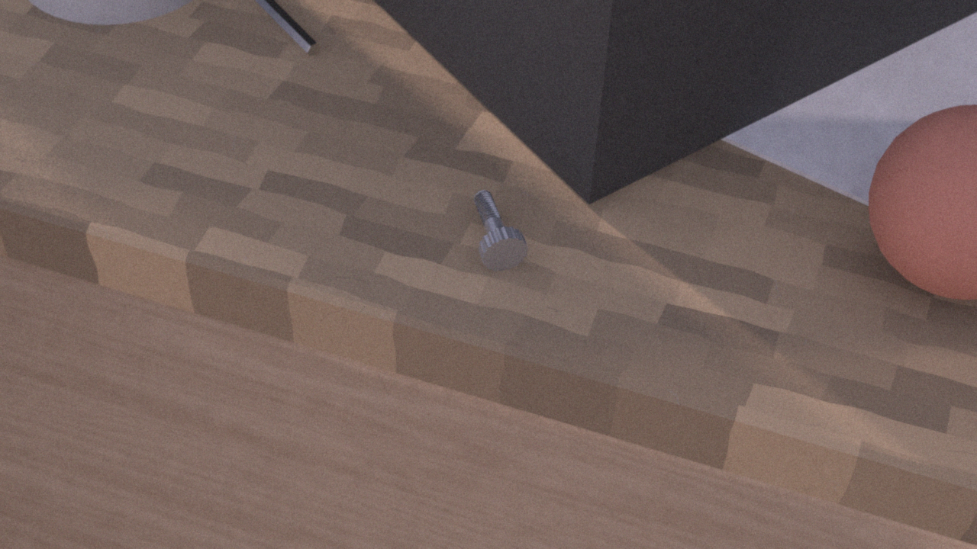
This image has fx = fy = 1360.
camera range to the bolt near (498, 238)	40.4 cm
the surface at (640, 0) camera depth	38.0 cm
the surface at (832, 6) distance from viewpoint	44.3 cm
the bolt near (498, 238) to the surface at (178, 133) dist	12.2 cm
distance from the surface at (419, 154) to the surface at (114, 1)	12.9 cm
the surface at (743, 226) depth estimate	43.0 cm
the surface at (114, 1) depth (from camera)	48.2 cm
